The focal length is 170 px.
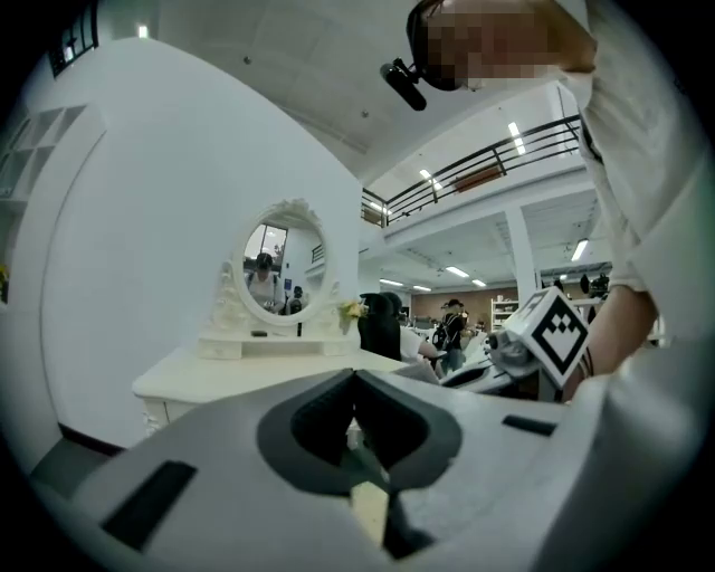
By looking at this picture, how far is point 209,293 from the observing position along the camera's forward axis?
0.606 m

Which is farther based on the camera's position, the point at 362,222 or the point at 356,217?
the point at 362,222

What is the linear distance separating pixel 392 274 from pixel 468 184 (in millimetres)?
3233

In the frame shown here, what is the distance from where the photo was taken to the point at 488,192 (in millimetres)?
1835

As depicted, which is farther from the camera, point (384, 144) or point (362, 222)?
point (384, 144)

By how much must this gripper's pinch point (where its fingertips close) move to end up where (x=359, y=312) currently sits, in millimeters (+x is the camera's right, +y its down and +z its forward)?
(2, 104, 880)

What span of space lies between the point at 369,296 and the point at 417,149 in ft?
13.672

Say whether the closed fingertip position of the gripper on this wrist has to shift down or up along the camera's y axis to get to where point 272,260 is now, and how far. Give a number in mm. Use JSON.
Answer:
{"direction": "up", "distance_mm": 186}

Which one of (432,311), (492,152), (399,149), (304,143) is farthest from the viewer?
(432,311)

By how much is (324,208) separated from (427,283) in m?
5.018

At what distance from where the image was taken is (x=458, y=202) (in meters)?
2.254

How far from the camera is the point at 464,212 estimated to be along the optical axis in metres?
2.227

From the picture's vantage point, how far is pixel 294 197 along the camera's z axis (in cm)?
89.7

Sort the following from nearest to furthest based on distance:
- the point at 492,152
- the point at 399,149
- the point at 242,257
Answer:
the point at 242,257 < the point at 492,152 < the point at 399,149

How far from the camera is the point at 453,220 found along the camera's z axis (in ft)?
7.843

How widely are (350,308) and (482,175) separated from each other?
322.1cm

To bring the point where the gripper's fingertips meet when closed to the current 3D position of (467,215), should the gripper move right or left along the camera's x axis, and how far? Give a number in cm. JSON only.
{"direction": "right", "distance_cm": 166.2}

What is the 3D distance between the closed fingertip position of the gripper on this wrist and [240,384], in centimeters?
49.7

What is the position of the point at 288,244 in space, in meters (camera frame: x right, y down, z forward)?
(-0.389, -0.237, 0.902)

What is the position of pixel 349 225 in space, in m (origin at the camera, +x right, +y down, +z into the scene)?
(-0.058, -0.426, 1.141)

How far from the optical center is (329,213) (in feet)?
3.409

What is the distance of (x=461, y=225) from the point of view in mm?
2323

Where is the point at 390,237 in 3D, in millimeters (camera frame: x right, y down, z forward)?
(720, -1057, 3560)

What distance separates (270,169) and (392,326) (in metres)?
1.195

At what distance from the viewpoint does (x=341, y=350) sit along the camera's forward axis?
0.845 meters

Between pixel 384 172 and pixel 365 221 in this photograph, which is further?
pixel 384 172

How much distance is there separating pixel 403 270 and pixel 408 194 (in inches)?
90.64
